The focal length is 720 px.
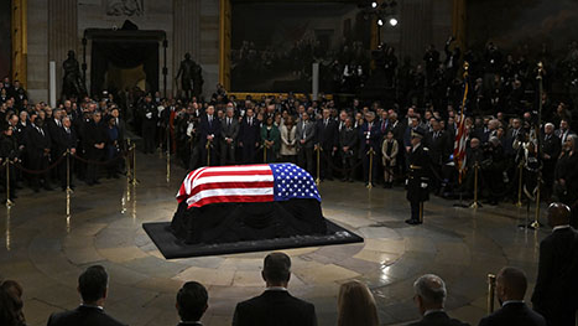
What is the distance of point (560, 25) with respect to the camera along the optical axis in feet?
74.9

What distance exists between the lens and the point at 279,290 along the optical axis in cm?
437

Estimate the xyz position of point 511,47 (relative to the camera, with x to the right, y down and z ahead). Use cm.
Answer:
(724, -376, 2388)

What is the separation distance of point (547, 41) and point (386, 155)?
9559 millimetres

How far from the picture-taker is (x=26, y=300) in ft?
27.4

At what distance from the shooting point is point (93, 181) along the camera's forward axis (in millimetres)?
16342

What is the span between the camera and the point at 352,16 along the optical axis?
87.9 ft

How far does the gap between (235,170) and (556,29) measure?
15424mm

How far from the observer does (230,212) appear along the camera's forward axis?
36.8ft

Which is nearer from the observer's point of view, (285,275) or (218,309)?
(285,275)

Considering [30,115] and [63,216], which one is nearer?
[63,216]

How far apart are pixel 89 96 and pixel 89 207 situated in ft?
39.7

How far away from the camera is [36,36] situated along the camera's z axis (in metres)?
25.0

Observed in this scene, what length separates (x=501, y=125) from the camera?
15935mm

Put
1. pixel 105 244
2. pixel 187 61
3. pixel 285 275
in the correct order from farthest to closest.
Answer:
pixel 187 61 > pixel 105 244 > pixel 285 275

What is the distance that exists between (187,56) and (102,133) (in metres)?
9.48

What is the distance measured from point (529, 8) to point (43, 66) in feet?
54.5

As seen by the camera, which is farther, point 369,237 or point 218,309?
point 369,237

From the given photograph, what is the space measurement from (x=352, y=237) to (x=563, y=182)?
4.04 m

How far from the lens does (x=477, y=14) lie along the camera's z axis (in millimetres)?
24773

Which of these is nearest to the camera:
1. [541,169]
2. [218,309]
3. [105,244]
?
[218,309]

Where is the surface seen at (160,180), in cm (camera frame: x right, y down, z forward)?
(-308, 41, 1703)

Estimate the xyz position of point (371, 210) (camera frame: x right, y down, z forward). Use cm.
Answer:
(160, 91, 1414)
